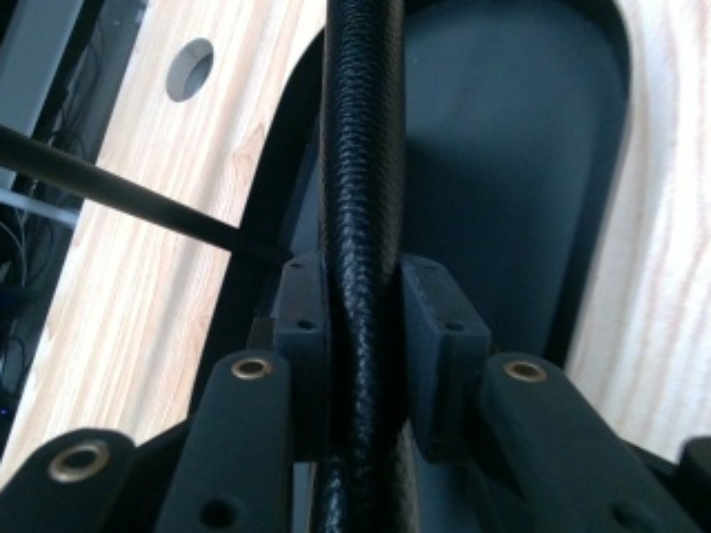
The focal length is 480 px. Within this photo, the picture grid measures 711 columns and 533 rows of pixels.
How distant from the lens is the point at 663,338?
0.174 meters

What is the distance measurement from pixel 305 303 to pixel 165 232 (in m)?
0.263

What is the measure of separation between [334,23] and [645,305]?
5.60 inches

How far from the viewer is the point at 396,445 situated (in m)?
0.090

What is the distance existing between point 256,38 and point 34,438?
334mm

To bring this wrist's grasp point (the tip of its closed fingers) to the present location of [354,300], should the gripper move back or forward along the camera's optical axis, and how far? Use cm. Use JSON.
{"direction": "back", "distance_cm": 1.8}

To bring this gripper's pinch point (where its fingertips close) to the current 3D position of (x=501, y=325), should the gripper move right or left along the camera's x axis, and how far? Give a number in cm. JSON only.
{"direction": "right", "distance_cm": 5.8}

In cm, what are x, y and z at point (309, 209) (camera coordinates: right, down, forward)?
(-2.5, -3.0, 25.6)

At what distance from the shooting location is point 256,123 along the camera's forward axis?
0.973ft

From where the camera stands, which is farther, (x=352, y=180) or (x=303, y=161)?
(x=303, y=161)

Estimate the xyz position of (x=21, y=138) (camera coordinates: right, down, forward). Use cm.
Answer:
(-10.4, -4.0, 14.1)

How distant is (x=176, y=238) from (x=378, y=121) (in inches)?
9.19

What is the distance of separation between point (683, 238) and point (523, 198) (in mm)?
56

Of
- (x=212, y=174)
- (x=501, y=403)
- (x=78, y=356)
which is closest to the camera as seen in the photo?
(x=501, y=403)

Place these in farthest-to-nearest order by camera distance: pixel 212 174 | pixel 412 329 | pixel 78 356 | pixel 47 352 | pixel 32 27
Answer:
pixel 32 27
pixel 47 352
pixel 78 356
pixel 212 174
pixel 412 329

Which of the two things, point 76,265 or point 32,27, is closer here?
point 76,265

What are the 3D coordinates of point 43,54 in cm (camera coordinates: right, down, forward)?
(-89.6, -61.1, 130.3)

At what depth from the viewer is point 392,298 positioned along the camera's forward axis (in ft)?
0.320

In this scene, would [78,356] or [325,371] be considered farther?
[78,356]

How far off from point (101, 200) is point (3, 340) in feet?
5.576

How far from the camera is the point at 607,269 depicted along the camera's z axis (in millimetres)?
186

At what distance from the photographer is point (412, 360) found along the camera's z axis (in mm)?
90

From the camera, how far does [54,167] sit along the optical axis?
0.149m

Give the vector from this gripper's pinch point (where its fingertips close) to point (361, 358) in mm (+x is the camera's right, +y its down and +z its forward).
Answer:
(1, 10, -22)

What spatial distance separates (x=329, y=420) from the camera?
90 mm

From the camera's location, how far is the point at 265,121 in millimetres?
293

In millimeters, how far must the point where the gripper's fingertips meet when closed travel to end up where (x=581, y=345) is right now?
111
